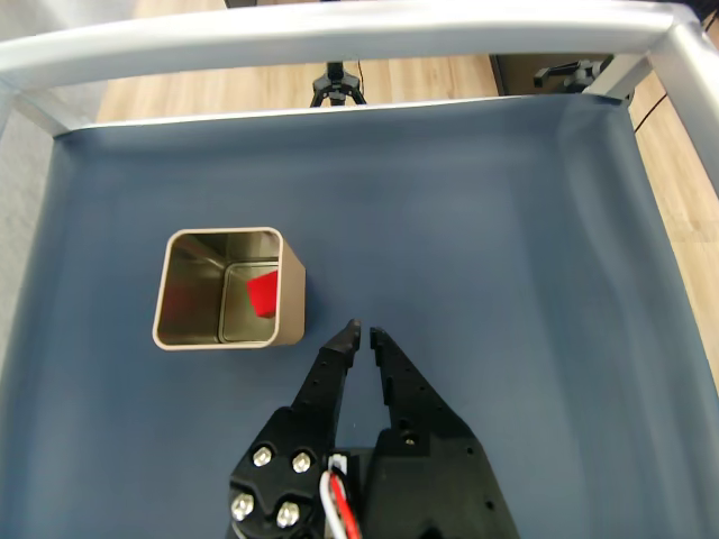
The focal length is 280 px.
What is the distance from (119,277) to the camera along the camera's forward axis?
0.244 metres

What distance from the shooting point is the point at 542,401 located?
0.212 m

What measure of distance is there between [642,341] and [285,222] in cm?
31.1

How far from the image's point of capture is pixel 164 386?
8.77 inches

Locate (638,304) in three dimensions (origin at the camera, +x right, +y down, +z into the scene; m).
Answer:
(0.236, 0.029, 0.225)

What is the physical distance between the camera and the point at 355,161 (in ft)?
0.877

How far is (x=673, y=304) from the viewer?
22.0 cm

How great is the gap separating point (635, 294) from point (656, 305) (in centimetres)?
1.7

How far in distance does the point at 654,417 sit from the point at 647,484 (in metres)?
0.048

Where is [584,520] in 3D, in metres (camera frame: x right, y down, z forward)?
(0.165, 0.178, 0.191)

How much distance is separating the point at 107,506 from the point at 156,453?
50 millimetres

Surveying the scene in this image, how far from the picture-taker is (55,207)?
0.258m

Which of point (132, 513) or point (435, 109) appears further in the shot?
point (435, 109)

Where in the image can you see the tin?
(288,303)

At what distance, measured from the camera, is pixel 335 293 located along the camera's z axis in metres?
0.238

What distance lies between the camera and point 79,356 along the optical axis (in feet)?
0.750
